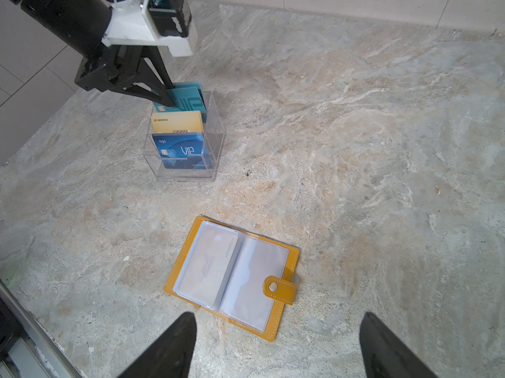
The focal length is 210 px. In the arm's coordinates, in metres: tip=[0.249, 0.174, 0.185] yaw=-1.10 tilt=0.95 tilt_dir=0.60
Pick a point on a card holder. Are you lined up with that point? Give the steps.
Card holder: at (253, 277)
Spot straight below the gripper: (298, 320)
Error right in the image ≈ -0.054 m
Error up in the image ≈ 0.046 m
Image right, in the arm's axes = (cos(yaw), sin(yaw)) = (cos(-1.10), sin(-1.10)) = (0.454, -0.891)
Image up, in the arm's axes = (-sin(yaw), cos(yaw)) = (0.891, 0.454)
Move = error right × image right + error up × image up = -0.054 × (0.454, -0.891) + 0.046 × (0.891, 0.454) = (0.016, 0.069) m
New position = tip + move = (0.249, 0.174) + (0.016, 0.069) = (0.265, 0.243) m
Length of the move = √(0.016² + 0.069²) = 0.071 m
Lined up (within 0.02 m)? 0.071 ≥ 0.02, so no
